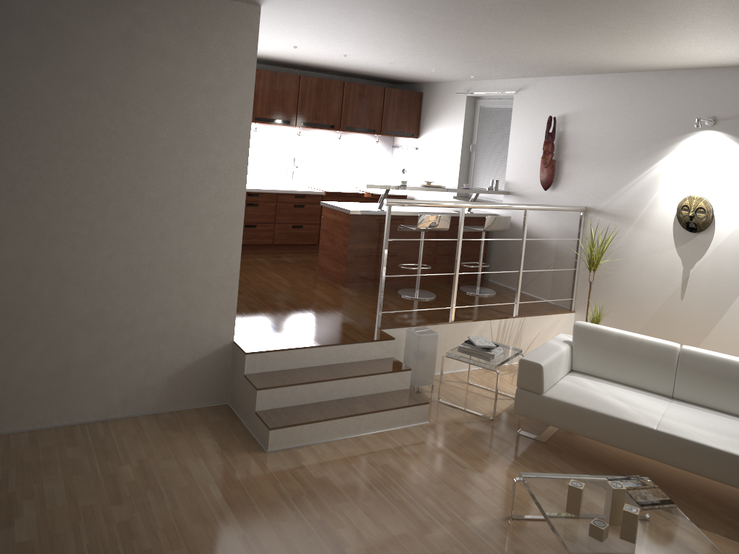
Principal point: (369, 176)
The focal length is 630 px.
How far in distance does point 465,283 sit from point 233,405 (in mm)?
3371

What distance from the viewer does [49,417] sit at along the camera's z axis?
391cm

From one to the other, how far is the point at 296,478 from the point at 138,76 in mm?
2598

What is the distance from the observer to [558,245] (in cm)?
650

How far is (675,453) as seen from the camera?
3733 millimetres

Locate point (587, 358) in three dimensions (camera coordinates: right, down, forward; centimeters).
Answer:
(159, 134, 463)

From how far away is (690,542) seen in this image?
291 cm

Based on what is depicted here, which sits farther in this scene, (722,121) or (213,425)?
(722,121)

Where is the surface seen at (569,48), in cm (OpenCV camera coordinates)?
(155, -99, 489)

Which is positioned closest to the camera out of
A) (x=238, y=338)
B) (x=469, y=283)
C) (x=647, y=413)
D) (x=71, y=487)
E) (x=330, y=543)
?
(x=330, y=543)

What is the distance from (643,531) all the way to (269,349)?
2.47 meters

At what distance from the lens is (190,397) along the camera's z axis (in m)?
4.35

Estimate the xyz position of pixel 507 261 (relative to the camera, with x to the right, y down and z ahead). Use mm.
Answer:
(1557, 964, 7120)

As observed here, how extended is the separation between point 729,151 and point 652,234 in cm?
98

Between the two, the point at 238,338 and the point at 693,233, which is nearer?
the point at 238,338

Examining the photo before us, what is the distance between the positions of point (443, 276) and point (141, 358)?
145 inches

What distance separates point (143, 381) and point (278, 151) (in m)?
4.52

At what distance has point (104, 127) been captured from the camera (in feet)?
12.8

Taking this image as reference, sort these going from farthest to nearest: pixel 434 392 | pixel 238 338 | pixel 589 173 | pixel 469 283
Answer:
pixel 469 283
pixel 589 173
pixel 434 392
pixel 238 338

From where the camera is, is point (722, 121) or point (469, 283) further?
point (469, 283)

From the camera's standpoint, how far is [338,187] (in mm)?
8597

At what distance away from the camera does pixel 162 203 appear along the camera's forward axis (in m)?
4.13

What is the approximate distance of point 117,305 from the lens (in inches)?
160
